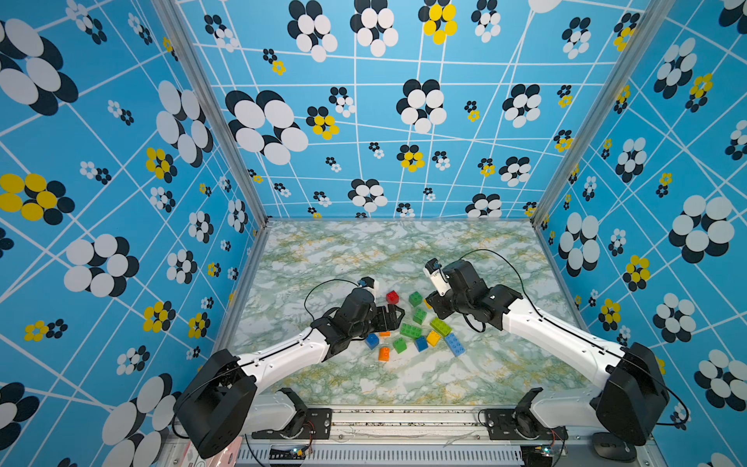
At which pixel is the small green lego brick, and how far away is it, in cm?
(400, 344), 87.2 cm
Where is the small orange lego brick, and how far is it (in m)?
(384, 355), 0.846 m
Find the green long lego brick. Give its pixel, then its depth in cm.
(408, 330), 90.1 cm
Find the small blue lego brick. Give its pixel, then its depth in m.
(421, 344), 0.883 m
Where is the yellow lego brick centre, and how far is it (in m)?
(433, 338), 0.882 m
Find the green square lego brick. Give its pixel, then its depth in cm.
(415, 298), 95.4 cm
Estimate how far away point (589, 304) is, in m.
0.955
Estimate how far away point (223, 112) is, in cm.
90.9
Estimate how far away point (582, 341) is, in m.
0.465
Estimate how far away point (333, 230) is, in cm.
119.0
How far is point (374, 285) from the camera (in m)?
0.789
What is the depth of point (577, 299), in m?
1.013
